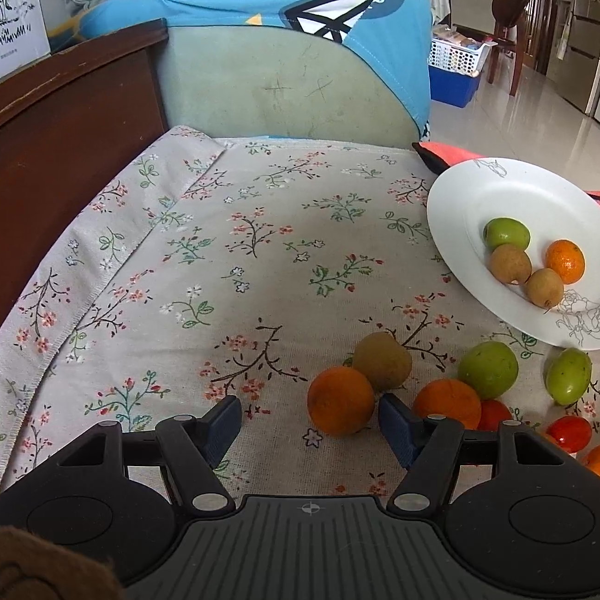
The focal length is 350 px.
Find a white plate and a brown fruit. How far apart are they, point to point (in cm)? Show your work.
White plate: at (464, 194), depth ≈ 25.7 cm
Brown fruit: at (381, 360), depth ≈ 16.1 cm
Difference across the image ≈ 15.7 cm
Depth difference = 25.7 - 16.1 = 9.6 cm
Straight-line distance = sqrt(difference across the image^2 + depth difference^2) = sqrt(15.7^2 + 9.6^2) = 18.4 cm
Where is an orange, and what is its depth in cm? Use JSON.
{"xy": [340, 401], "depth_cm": 14.7}
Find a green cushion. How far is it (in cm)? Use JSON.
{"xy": [279, 88], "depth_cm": 32.3}
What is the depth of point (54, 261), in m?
0.20
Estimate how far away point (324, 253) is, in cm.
23.9
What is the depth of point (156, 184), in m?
0.28
